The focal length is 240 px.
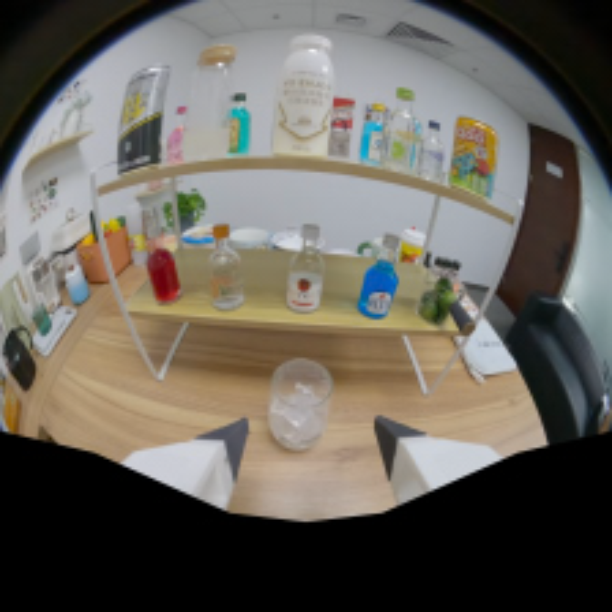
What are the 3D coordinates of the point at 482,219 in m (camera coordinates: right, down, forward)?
(1.873, -0.936, 1.885)

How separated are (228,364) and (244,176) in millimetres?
1824

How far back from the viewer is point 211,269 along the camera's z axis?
0.240m

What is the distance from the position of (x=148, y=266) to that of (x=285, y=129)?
21.1 cm

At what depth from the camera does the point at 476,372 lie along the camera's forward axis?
1.289ft

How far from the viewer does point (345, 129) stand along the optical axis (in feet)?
4.903

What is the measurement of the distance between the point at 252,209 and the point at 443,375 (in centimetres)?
196.9

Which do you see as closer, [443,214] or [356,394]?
[356,394]

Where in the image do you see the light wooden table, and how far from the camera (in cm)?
(124, 397), 30.0 cm

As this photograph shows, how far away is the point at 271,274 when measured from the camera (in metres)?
0.346

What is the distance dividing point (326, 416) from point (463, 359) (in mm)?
388

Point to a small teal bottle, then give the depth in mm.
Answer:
(241, 124), 233 mm

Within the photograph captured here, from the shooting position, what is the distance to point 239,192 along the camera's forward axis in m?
1.809

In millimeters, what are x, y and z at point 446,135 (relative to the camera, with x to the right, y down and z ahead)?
(1271, -1563, 1410)

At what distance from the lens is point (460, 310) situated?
0.231 metres

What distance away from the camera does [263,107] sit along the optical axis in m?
1.367

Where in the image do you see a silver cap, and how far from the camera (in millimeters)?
(310, 230), 228 millimeters

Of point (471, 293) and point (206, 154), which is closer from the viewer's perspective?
point (206, 154)

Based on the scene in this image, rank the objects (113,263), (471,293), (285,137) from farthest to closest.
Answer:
1. (471,293)
2. (113,263)
3. (285,137)

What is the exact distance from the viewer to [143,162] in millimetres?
163
